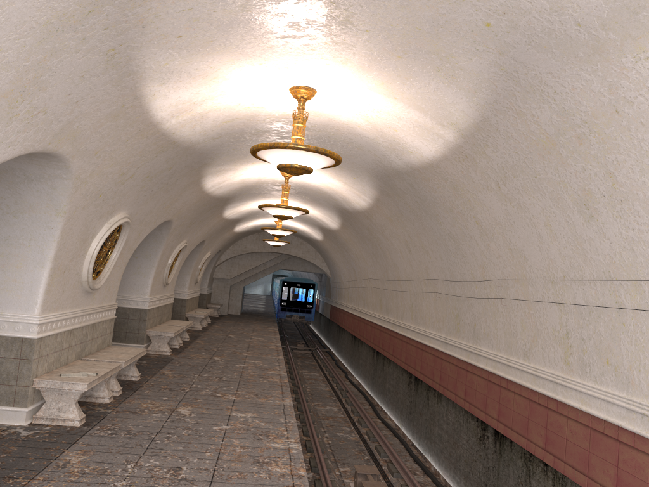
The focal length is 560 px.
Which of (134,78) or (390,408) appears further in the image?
(390,408)

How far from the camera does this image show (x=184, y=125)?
672cm

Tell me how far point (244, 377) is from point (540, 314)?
622 centimetres

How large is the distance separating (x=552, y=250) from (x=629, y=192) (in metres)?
1.49

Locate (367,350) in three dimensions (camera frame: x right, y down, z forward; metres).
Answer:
(1.28, 3.15, 16.58)

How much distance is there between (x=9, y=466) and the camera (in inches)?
199

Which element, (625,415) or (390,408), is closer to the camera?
(625,415)

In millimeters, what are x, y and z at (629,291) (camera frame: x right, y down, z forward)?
(2450, 384, 4512)

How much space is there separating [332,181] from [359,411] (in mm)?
5482

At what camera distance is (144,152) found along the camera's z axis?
683cm

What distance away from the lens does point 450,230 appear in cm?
800

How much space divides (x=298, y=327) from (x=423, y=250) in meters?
26.6

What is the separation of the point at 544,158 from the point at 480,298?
3301 millimetres

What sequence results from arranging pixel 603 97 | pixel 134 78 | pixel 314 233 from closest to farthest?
pixel 603 97 < pixel 134 78 < pixel 314 233

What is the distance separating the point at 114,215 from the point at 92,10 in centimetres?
451

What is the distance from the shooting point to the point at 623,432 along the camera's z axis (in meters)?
4.64

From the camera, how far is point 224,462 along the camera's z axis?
5731 millimetres

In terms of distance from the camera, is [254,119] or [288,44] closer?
[288,44]

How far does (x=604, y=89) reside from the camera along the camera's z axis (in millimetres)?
3669

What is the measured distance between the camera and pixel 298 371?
1777 centimetres

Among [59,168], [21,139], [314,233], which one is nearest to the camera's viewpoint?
[21,139]

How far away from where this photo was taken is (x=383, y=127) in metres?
6.79

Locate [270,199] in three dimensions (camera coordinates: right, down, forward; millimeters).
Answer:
(-1435, -1167, 14886)
